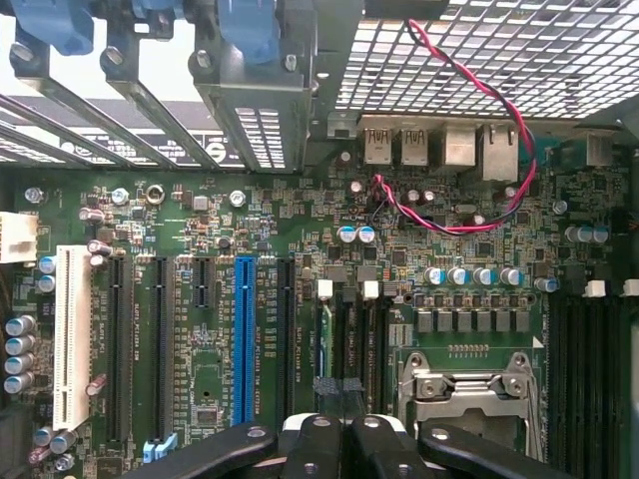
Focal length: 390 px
Prompt: How far from the camera would you say the ram at 325,343 is? In cm, please. Round it.
Response: About 20 cm.

Prompt: How far from the camera would you say the point at 493,318 is? In cm, please. Round it.
Response: About 21 cm.

Prompt: How far from the camera would you say the point at 623,410 is? In cm, please. Round it.
Response: About 21 cm.

Prompt: How far from the camera would you say the point at 559,313 is? In cm, please. Round it.
Response: About 21 cm.

Prompt: How far from the camera would you say the point at 505,123 is? In cm, please. Round it.
Response: About 18 cm.

Prompt: How far from the camera would you say the point at 563,298 is? In cm, please. Round it.
Response: About 21 cm.

Prompt: From this vantage point, how far off is the point at 383,87? In cm, please. Round it.
Response: The point at 383,87 sits about 14 cm away.

